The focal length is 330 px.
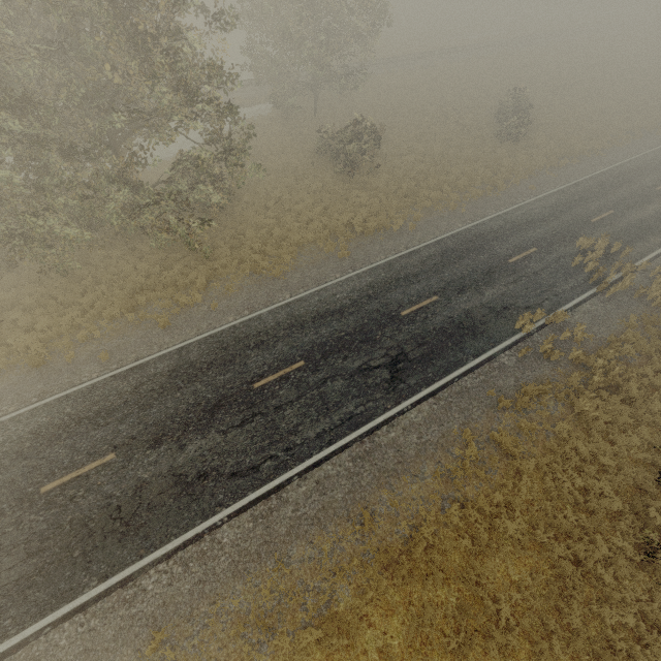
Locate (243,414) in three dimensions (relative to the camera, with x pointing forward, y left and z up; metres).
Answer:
(12.37, 3.27, -3.15)

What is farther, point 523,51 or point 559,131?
point 523,51

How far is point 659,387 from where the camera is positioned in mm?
13578

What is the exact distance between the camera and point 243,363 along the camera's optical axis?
1379cm

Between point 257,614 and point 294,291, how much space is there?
12.4m

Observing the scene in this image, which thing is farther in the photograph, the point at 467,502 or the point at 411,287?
the point at 411,287

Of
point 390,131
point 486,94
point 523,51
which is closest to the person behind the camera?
point 390,131

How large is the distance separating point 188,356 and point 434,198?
17934mm

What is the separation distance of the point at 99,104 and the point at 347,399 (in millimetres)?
16381

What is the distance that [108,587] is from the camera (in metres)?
9.30

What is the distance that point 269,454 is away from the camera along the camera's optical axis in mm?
11516

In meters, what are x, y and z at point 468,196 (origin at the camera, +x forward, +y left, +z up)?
(22.30, -9.30, 9.02)

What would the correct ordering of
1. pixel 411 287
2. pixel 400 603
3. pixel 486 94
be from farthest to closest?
1. pixel 486 94
2. pixel 411 287
3. pixel 400 603

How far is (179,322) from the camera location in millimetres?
15484

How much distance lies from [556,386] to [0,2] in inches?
937

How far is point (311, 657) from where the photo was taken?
8242 mm

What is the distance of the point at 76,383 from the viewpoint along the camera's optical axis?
1344cm

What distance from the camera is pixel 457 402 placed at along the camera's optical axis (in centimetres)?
1302

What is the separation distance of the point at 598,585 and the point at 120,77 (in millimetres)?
21968

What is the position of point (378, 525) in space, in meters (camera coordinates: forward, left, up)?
(10.40, -1.51, -6.13)

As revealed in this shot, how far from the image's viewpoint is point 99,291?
16.5m

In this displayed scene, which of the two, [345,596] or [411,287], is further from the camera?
[411,287]

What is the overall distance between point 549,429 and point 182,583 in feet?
43.3
